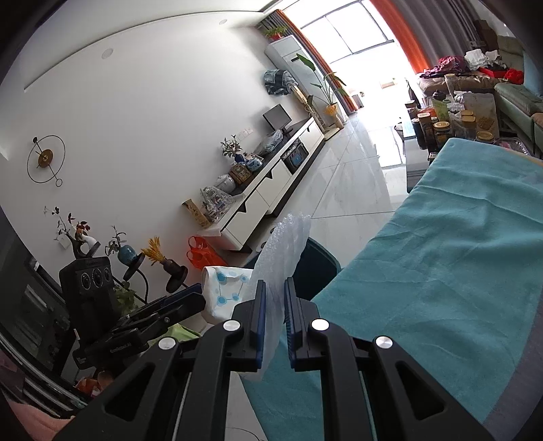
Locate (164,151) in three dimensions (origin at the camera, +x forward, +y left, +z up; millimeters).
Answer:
(1606, 985, 757)

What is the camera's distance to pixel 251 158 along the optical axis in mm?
2029

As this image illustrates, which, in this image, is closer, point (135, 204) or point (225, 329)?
point (225, 329)

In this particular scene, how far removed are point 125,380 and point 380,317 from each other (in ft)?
0.560

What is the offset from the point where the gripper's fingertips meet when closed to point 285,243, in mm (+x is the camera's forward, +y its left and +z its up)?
(5, -7, 31)

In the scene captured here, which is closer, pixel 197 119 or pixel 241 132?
pixel 197 119

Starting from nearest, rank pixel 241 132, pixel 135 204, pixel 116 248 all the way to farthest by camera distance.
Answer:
pixel 116 248, pixel 135 204, pixel 241 132

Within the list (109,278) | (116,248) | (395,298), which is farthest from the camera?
(116,248)

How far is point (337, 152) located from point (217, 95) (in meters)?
1.550

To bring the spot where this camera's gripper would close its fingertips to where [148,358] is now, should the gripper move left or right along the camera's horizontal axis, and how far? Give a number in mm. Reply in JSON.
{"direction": "left", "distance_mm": 44}

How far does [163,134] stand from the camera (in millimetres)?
1585

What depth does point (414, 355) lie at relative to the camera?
105 millimetres

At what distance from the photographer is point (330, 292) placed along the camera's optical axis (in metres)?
0.193

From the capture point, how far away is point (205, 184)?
1.871 meters

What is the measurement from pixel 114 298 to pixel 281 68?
11.799 feet

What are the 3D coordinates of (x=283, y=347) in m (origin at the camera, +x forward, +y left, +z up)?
(0.176, -0.010, -0.106)

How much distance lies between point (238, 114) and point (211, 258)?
169.4 cm

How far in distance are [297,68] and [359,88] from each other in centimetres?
139.2

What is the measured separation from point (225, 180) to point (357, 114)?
254.8cm

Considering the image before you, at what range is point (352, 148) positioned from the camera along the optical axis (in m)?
2.098

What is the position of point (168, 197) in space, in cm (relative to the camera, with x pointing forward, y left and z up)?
(165.0, 91.9, 32.9)

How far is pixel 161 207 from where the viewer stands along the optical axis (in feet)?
5.274

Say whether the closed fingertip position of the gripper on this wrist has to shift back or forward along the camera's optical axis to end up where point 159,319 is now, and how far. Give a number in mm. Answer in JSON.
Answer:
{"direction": "forward", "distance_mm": 30}

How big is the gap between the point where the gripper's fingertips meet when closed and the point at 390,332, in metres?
0.098

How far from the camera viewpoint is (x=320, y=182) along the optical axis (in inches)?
77.97

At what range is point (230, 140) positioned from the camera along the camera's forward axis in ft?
6.554

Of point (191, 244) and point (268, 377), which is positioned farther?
point (191, 244)
